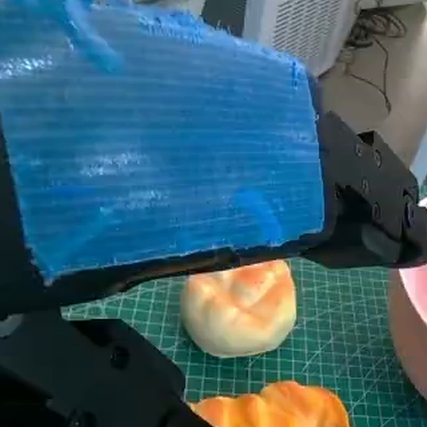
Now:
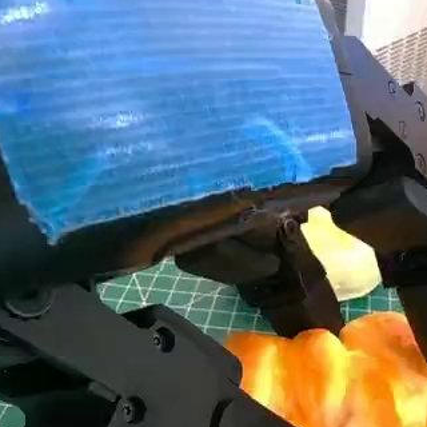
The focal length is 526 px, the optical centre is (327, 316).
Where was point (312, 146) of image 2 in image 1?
moved
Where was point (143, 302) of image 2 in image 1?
hidden
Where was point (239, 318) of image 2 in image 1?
[193, 368]
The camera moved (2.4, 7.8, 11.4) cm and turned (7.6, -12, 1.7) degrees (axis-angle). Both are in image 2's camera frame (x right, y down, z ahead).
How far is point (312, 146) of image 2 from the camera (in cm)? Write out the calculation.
Match in image 1: it moved, so can't triangulate
Estimated depth: about 7.0 cm
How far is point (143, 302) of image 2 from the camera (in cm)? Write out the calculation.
Match in image 1: hidden, so can't triangulate
Estimated depth: about 22.2 cm
